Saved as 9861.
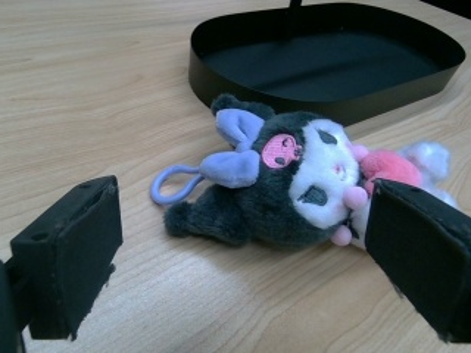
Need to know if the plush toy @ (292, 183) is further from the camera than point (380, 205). yep
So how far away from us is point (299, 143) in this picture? 0.151 meters
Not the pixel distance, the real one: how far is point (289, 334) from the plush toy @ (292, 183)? 0.065 meters
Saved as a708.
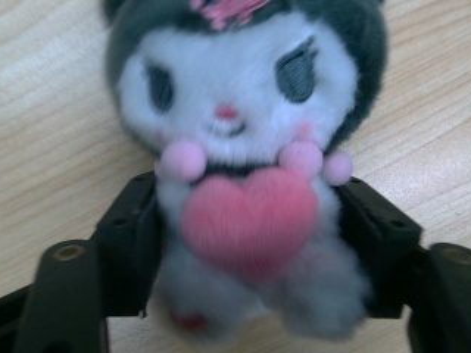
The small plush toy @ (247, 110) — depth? 0.066 meters
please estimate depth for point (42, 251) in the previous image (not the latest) 0.060 meters
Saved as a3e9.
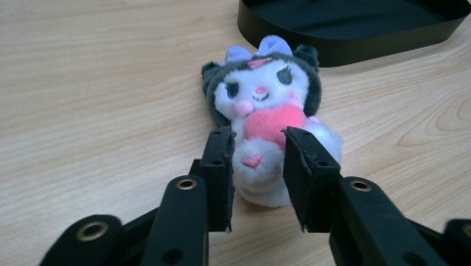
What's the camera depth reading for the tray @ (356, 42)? 0.218 meters
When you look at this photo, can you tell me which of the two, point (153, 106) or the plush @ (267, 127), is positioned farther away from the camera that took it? point (153, 106)
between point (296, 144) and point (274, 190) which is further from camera point (274, 190)
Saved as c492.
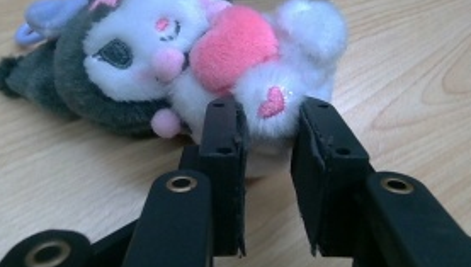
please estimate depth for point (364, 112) 0.162 meters
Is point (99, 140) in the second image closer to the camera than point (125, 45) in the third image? yep
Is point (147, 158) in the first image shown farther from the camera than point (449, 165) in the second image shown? yep
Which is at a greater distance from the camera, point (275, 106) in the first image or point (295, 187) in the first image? point (275, 106) in the first image
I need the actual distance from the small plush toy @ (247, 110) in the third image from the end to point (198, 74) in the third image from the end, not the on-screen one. 0.019 meters
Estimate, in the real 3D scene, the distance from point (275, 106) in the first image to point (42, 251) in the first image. 0.183 meters
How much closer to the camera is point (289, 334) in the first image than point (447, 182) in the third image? 0.023 meters
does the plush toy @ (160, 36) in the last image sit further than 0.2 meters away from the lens nope
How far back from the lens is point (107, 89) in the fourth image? 0.099 meters
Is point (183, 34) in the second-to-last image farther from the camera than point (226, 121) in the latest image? yep
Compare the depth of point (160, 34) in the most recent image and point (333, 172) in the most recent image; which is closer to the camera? point (333, 172) in the most recent image
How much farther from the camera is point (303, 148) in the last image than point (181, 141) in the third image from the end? 0.021 meters
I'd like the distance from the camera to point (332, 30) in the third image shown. 0.280 meters
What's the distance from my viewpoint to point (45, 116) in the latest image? 0.151 meters
